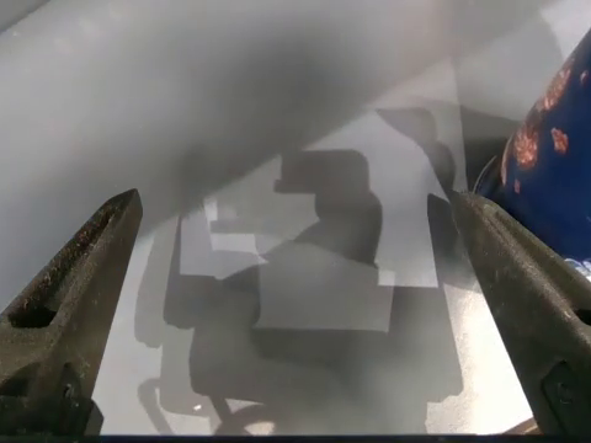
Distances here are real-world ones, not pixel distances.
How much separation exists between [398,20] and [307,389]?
0.160 metres

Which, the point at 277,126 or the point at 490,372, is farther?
the point at 277,126

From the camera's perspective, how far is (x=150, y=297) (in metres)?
0.161

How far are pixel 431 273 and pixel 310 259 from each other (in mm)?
44

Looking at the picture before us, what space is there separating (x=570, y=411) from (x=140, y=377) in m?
0.137

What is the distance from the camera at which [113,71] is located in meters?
0.194

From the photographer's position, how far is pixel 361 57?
0.589ft

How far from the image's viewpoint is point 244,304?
15.6cm

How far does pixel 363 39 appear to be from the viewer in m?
0.182

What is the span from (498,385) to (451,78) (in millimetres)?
119

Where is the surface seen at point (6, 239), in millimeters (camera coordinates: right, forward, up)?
(-134, 177, -8)

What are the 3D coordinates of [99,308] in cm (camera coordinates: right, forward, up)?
(-4.6, 9.1, -2.0)

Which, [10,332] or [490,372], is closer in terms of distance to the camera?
[10,332]

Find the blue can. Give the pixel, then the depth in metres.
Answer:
(586, 160), 0.097 metres

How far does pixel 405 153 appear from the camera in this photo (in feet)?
0.541

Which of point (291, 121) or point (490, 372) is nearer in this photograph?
point (490, 372)

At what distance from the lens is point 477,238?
114 mm

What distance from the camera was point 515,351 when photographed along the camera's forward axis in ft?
0.318
